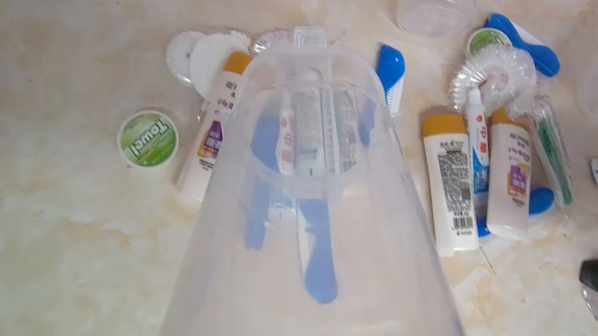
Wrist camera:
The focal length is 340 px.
Confirm or deny: the round soap at pixel 148,132 is wider than 10 centimetres.
A: No B: Yes
A
What depth does the camera see the round soap at pixel 148,132 at?
A: 81 centimetres B: 28 centimetres C: 139 centimetres D: 48 centimetres
B
